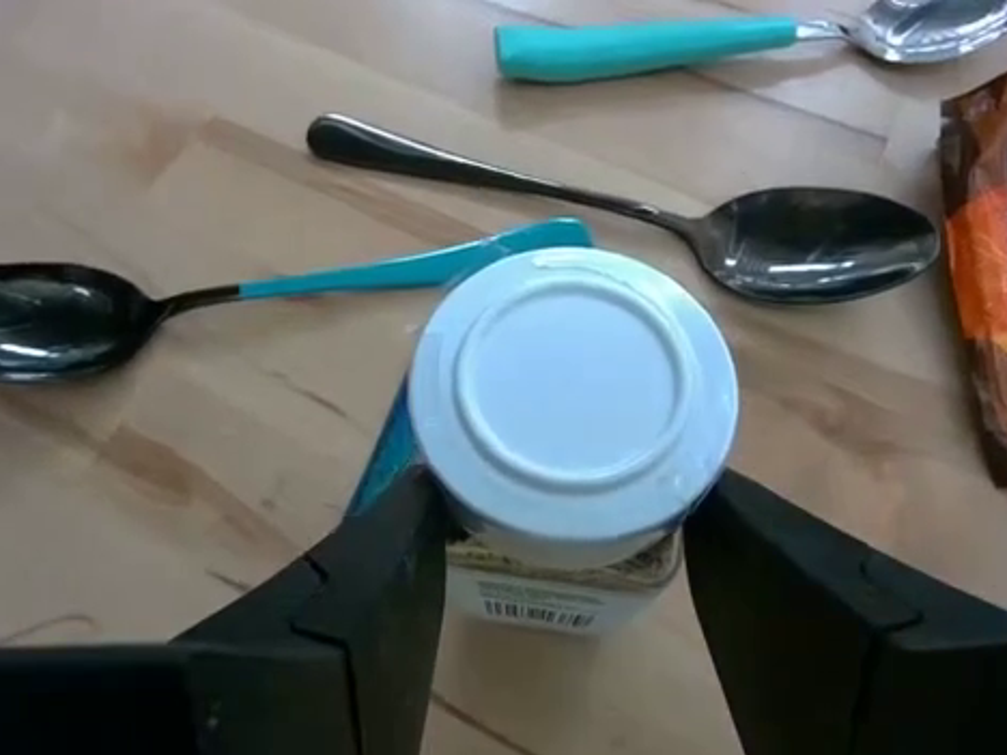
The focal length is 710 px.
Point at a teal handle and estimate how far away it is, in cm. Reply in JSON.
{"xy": [549, 54], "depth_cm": 24.5}
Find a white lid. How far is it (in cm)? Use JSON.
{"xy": [573, 388], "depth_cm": 9.4}
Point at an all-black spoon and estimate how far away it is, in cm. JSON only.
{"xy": [799, 246], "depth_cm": 20.2}
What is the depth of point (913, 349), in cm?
21.5
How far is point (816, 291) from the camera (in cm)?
20.3
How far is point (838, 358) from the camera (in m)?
0.21
